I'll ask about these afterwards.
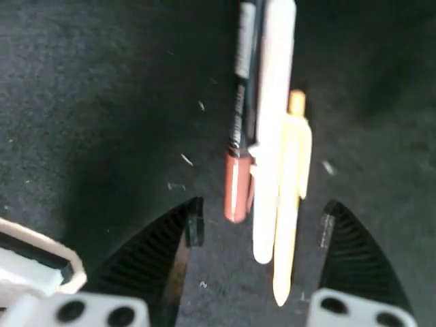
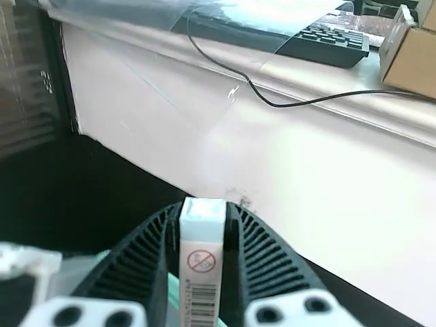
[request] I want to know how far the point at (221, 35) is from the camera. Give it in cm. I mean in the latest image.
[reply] ~37.5 cm
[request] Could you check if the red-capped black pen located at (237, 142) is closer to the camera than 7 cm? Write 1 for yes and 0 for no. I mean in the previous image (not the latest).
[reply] 0
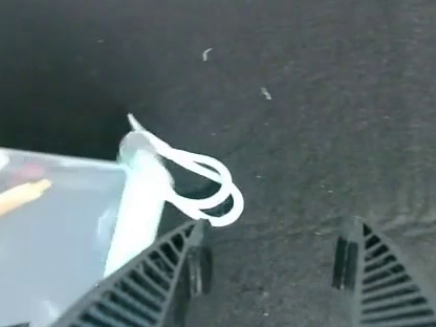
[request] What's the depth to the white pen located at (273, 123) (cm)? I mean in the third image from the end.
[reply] ~15.5 cm
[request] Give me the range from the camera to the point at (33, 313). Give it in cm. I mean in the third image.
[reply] ~32.0 cm
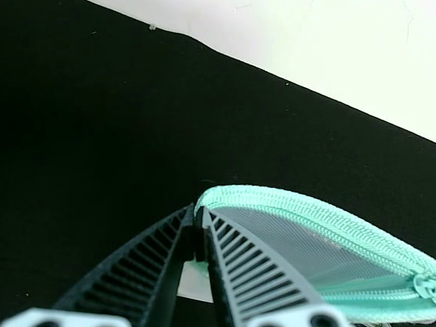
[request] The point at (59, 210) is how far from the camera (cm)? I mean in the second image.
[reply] ~50.9 cm
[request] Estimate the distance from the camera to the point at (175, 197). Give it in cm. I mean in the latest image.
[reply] ~22.6 cm
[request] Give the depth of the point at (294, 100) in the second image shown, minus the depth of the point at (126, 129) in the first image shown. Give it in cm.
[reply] 17.8 cm
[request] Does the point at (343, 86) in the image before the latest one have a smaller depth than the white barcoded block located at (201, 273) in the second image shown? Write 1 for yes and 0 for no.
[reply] 0
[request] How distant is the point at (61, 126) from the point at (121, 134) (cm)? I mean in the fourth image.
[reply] ~3.8 cm
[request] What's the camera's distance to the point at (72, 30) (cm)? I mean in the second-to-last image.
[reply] ~34.6 cm
